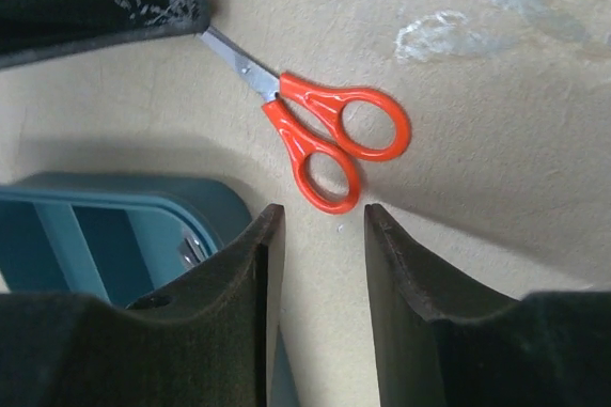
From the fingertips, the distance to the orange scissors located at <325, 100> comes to 3.6 centimetres.
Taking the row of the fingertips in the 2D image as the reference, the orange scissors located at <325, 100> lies above it.
